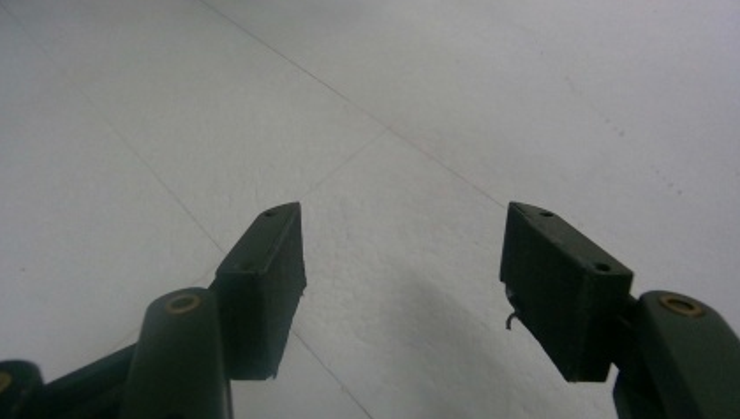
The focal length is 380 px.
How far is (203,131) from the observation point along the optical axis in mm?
186

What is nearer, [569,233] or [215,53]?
[569,233]

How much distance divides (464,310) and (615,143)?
0.110 m

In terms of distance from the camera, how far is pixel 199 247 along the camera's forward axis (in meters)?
0.153

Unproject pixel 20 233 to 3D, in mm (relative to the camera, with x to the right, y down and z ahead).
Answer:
(-146, 10, 159)

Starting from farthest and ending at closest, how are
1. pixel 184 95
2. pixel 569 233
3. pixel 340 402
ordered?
pixel 184 95, pixel 340 402, pixel 569 233

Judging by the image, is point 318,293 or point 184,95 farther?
point 184,95

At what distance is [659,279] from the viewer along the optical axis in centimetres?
14.1

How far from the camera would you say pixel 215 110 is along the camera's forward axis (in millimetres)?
193

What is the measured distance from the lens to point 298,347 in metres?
0.132

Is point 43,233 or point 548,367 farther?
point 43,233

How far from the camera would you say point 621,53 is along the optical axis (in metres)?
0.206

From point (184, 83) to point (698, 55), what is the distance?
27.5 centimetres

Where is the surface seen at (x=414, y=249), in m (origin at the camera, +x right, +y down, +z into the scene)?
(0.018, 0.016, 0.150)

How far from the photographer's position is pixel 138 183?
170mm

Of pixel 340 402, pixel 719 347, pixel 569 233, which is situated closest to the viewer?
pixel 719 347

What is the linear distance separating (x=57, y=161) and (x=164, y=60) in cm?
7.7

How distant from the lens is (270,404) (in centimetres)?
12.3

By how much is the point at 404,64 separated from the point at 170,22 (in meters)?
0.148

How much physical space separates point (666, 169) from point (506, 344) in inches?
4.34

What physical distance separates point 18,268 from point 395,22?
0.219 meters

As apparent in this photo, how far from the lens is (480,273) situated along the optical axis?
0.144m

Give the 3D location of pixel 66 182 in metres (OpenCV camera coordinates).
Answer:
(-0.138, -0.012, 0.172)
